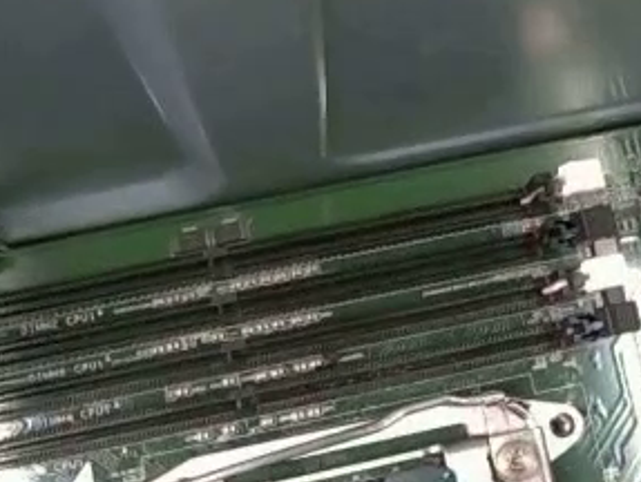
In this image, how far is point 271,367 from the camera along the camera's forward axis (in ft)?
0.623

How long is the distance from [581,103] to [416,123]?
37 mm

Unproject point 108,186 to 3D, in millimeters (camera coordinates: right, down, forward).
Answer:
(-43, -11, 186)

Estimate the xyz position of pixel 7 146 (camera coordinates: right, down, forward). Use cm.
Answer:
(-5.3, -1.6, 15.6)

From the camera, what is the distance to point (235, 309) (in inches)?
7.57

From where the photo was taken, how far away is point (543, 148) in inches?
7.82

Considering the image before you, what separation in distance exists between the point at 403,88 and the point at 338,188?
0.143 feet

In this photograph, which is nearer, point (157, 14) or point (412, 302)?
point (157, 14)

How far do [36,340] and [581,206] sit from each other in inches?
4.65

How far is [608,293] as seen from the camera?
0.586 ft

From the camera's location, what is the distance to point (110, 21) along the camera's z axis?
11.9 cm

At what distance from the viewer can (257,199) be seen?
19.9cm

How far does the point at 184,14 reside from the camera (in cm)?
11.9

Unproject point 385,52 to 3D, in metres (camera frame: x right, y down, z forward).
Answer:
(0.010, -0.030, 0.142)

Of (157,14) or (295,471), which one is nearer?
(157,14)

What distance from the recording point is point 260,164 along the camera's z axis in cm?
18.3

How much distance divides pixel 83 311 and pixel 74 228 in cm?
1.9

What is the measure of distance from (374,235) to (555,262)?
4.0 cm

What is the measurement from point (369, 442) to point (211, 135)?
7.2 centimetres

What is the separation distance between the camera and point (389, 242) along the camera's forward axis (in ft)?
0.639
